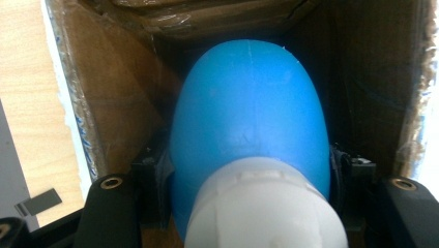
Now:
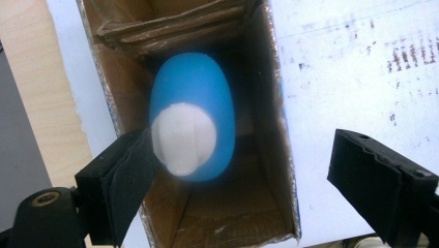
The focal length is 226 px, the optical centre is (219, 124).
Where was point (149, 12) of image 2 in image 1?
out of view
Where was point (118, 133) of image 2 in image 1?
[94, 175]
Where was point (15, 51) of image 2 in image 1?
out of view
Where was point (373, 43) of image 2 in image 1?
out of view
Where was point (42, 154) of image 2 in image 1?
[16, 146]
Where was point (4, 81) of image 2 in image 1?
out of view
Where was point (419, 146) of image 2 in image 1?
out of view
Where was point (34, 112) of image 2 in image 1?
[8, 93]
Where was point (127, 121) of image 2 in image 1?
[115, 148]
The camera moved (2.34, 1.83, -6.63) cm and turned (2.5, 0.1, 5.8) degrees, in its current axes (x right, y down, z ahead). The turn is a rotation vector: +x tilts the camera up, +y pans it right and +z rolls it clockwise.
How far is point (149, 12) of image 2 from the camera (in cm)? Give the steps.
Match in image 1: out of view, so can't triangulate
Depth ≈ 26.1 cm
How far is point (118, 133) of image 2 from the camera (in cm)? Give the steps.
Match in image 1: (94, 175)
Lens distortion: small
Without the rotation = (94, 175) rotated by (-2.5, -0.1, -5.8) degrees = (98, 198)
Shift in y = 198 - 133 = 65 px
Pixels from centre = 198 - 124 = 74 px
Depth = (focal length × move down - pixels from centre × move ahead) / shift = (226 × 1.83 - 74 × (-6.63)) / 65 = (413.58 - (-490.62)) / 65 = 904.2 / 65 = 13.9 cm
